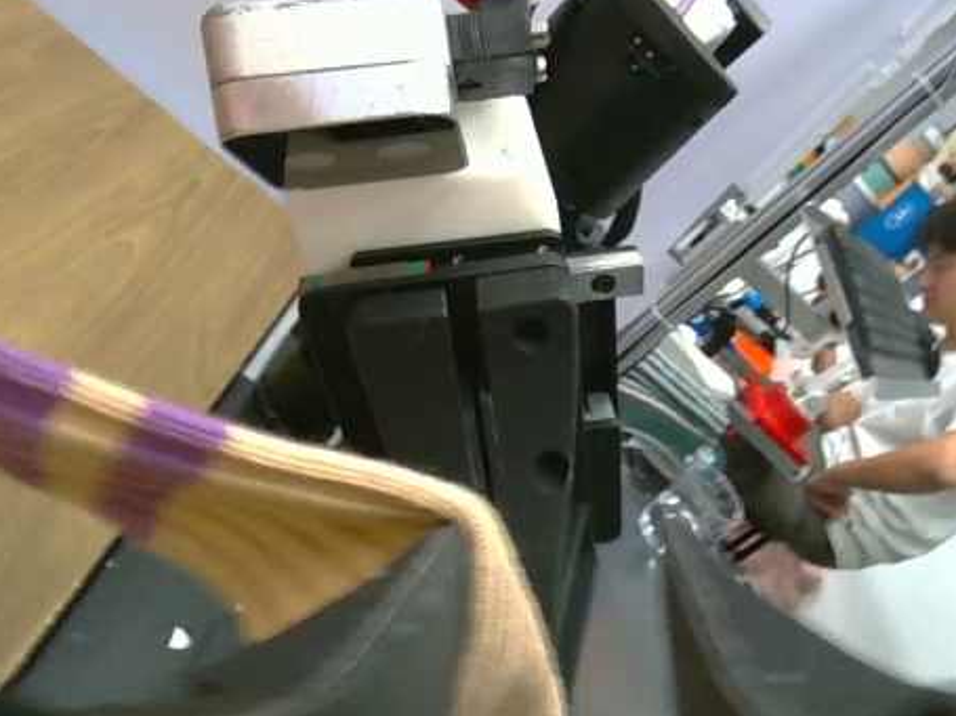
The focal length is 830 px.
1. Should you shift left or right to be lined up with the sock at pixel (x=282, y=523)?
Left.
